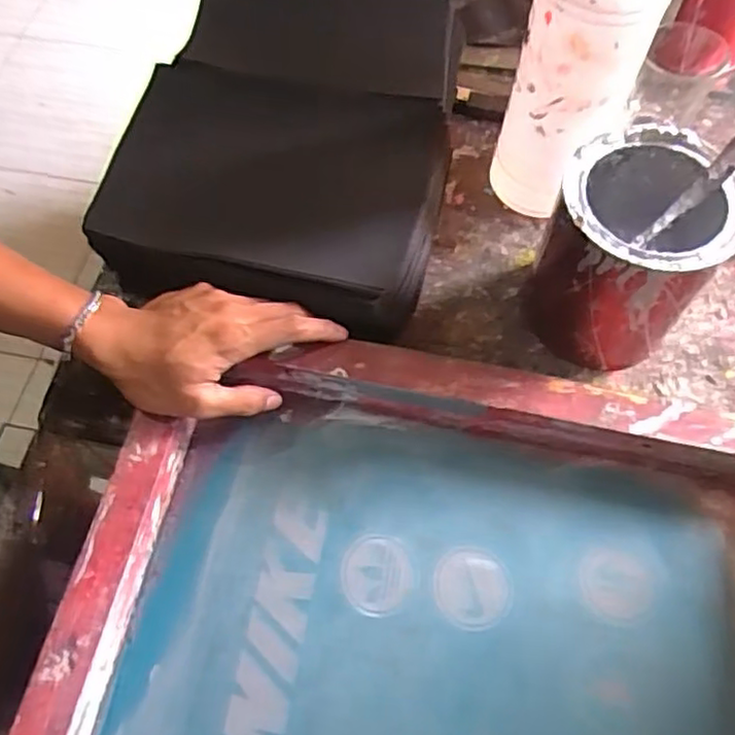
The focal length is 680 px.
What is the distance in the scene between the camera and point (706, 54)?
1.938 feet

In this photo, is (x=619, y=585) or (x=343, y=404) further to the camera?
(x=343, y=404)

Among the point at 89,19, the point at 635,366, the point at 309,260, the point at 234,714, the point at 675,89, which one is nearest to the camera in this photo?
the point at 234,714

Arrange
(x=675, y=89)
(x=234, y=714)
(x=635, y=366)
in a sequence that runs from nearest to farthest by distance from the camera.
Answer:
(x=234, y=714)
(x=635, y=366)
(x=675, y=89)

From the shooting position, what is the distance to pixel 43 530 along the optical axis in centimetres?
56.1

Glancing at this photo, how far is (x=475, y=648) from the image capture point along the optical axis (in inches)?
16.98

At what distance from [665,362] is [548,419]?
0.419 ft

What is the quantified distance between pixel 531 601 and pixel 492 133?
39.6 centimetres

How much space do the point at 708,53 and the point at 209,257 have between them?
0.472 meters

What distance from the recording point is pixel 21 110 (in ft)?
4.775

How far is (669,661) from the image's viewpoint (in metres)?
0.429

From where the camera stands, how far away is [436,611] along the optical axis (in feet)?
1.443

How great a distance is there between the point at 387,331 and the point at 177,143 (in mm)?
222

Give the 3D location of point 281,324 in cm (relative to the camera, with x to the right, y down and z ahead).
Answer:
(-5.7, -2.9, 44.8)

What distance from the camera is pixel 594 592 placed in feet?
1.460

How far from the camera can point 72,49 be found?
1.501 metres

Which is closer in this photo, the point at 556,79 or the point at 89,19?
the point at 556,79

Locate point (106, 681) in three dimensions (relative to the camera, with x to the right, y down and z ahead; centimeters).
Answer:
(-15.4, 18.4, 41.6)

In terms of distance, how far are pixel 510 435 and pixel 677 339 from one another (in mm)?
158

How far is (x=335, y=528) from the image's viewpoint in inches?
18.20

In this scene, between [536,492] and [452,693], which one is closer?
[452,693]

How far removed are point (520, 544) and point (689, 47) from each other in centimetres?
45.4

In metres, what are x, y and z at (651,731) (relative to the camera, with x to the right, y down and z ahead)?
(0.162, 0.207, 0.418)
